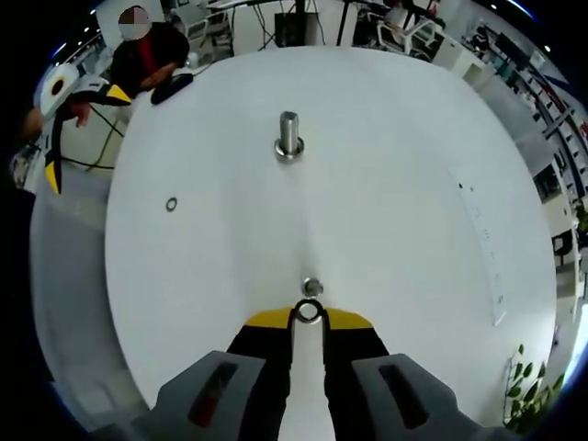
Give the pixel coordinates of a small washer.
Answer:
(310, 311)

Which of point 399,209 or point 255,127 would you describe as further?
point 255,127

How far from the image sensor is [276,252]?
202 mm

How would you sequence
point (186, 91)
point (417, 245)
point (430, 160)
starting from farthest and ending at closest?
point (186, 91)
point (430, 160)
point (417, 245)

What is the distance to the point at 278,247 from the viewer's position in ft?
0.667

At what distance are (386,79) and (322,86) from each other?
7.02 inches

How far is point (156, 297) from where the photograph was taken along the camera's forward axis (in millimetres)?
177

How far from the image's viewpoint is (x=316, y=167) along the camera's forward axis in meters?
0.234

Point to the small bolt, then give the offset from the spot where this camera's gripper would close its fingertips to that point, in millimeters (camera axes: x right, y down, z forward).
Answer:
[312, 287], offset (8, 1, 66)

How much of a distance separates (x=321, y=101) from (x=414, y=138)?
169mm

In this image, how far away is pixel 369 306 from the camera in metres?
0.187

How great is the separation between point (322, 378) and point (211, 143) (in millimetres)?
329

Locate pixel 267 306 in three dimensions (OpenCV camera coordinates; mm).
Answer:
(-34, 83, 185)

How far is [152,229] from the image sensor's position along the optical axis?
0.663 feet

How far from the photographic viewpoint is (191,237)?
0.202 metres

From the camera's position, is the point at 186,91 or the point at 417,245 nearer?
the point at 417,245

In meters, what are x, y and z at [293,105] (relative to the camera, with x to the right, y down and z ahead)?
(-0.012, -0.192, 0.270)

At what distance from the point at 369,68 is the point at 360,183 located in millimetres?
352

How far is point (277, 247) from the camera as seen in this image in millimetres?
203
